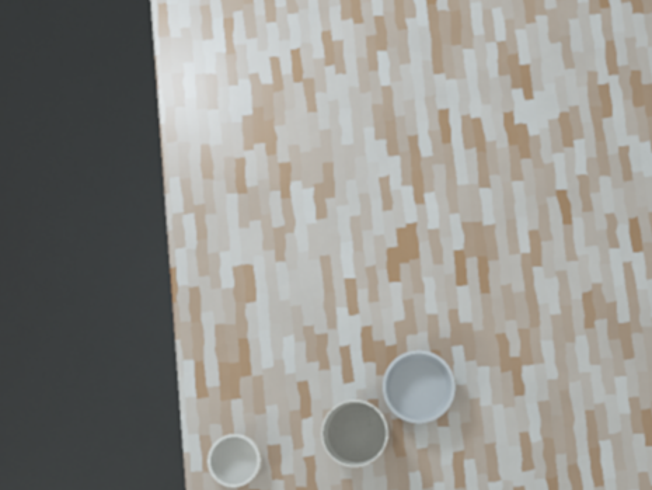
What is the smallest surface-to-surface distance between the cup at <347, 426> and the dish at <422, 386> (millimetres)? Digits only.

8

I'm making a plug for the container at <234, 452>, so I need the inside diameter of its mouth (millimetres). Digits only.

40

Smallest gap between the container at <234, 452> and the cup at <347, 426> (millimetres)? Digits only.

57

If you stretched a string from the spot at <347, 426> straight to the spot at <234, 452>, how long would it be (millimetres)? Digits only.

99

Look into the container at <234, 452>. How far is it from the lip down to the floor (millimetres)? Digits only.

20

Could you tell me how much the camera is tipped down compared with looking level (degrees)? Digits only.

78

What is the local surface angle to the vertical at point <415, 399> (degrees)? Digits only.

90

